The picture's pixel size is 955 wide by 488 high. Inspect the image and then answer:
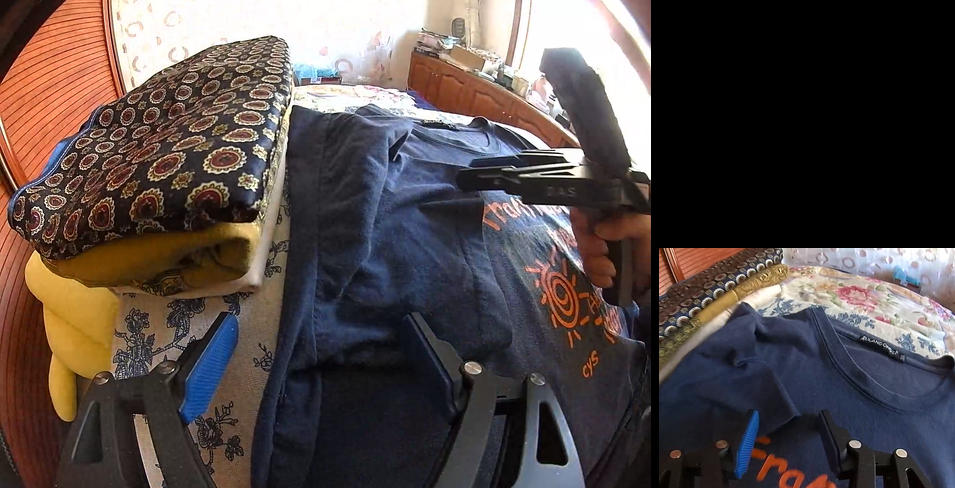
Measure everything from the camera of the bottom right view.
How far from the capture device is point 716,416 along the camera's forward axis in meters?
0.115

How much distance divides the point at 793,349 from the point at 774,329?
0.039 m

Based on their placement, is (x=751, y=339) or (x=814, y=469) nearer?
(x=814, y=469)

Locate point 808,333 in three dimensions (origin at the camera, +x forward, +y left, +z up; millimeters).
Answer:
(171, -2, 37)

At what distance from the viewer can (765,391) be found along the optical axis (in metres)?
0.127

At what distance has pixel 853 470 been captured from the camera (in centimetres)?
6.2

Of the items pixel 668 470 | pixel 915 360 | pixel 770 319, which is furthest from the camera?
pixel 770 319

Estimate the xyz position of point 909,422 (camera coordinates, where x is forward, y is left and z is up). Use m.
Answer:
(0.103, -0.080, -0.040)

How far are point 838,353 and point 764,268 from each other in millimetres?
208

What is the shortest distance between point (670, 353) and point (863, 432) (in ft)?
0.837

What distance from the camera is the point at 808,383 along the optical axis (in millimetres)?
132

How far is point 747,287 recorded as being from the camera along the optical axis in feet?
0.746

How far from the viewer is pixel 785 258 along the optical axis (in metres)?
1.742

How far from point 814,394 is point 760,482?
0.078 metres

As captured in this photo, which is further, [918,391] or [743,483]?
[918,391]

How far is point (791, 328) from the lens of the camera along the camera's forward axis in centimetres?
17.5

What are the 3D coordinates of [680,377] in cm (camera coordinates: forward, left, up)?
(13.2, 13.0, -0.9)

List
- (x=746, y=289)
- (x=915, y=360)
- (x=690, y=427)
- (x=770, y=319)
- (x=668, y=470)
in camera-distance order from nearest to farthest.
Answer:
1. (x=668, y=470)
2. (x=690, y=427)
3. (x=915, y=360)
4. (x=770, y=319)
5. (x=746, y=289)

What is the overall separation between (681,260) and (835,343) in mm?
811

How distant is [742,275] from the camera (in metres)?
0.214

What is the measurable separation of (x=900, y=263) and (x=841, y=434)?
1834 millimetres

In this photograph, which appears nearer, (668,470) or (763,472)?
(668,470)

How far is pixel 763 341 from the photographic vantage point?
0.545ft
